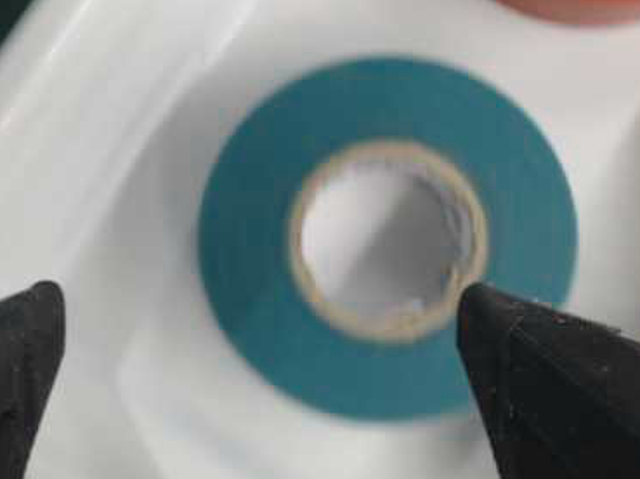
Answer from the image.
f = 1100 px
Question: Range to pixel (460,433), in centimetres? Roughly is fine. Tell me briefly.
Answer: The distance between the lens and pixel (460,433) is 22 cm.

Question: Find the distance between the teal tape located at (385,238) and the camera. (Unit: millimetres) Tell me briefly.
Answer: The depth of the teal tape located at (385,238) is 222 mm.

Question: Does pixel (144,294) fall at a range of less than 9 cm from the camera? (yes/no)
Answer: no

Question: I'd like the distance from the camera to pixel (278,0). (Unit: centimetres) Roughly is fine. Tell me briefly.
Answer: The range from the camera to pixel (278,0) is 22 cm.

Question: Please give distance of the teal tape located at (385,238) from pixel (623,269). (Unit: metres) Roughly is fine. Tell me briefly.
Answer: The real-world distance between the teal tape located at (385,238) and pixel (623,269) is approximately 0.05 m.

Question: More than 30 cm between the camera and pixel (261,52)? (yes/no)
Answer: no

